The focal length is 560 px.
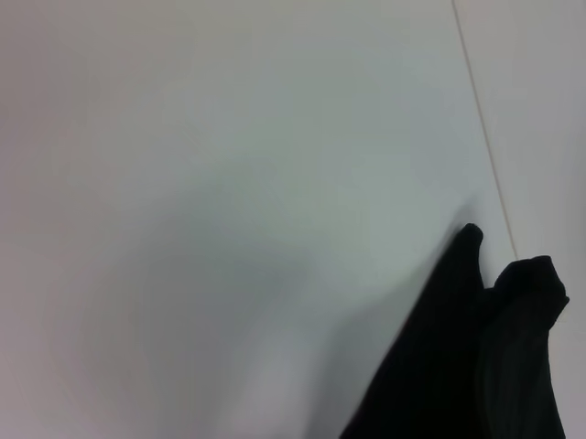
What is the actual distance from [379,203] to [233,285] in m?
0.106

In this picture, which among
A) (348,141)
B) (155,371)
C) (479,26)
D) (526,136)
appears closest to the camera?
(155,371)

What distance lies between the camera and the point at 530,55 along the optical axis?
1.678ft

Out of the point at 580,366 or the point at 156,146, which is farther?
the point at 580,366

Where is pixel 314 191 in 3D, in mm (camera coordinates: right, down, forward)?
(11, -12, 210)

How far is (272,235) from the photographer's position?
0.612ft

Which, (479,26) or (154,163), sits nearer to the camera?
(154,163)

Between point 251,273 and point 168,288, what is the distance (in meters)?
0.034

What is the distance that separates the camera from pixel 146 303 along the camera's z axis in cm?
14.3

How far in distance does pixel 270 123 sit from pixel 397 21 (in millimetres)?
134

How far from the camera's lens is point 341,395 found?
0.694 ft

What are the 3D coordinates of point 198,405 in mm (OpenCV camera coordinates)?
(-24, 50, 153)

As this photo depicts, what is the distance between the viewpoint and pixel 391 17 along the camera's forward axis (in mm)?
283

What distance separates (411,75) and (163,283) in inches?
7.93

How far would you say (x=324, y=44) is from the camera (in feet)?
0.744

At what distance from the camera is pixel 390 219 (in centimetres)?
26.0

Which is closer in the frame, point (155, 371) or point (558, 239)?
point (155, 371)

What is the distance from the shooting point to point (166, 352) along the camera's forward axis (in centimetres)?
14.6

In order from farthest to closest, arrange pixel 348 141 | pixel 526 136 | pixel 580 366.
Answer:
pixel 580 366 → pixel 526 136 → pixel 348 141

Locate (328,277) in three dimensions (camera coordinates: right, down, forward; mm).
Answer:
(16, 21, 212)

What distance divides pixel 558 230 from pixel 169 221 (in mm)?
481

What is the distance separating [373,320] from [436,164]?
0.116 m

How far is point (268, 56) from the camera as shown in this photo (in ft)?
0.642
